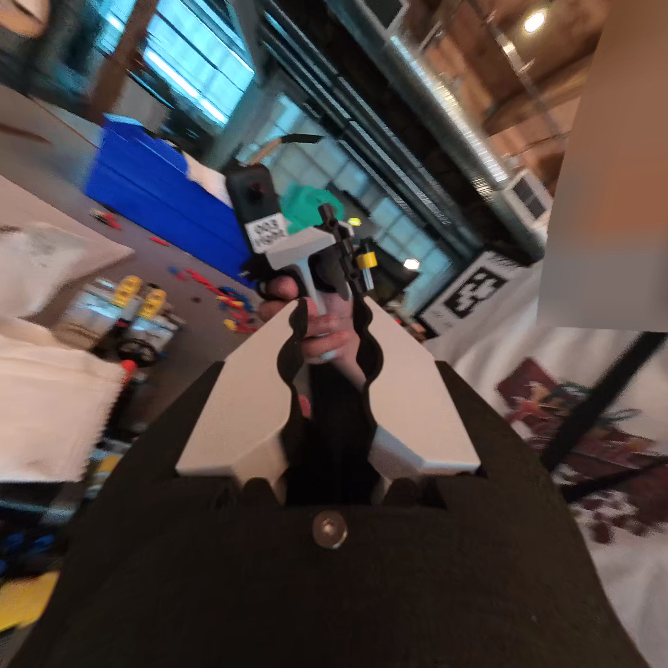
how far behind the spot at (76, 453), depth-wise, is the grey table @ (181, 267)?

About 292 millimetres

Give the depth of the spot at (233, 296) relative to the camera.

About 436 millimetres

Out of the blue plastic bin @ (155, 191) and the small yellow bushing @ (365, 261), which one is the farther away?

The blue plastic bin

